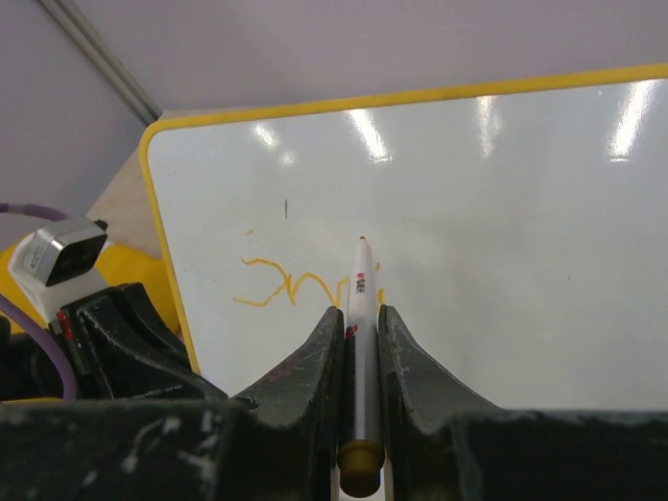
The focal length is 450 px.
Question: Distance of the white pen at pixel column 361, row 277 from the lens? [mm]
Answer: 174 mm.

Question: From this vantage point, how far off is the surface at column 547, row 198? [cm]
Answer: 20.0 cm.

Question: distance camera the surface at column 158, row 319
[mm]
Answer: 372 mm.

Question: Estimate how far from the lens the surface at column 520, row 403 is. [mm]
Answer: 238 mm.

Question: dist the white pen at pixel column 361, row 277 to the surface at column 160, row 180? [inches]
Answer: 7.2 in.

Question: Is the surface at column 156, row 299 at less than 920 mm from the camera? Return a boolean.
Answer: True

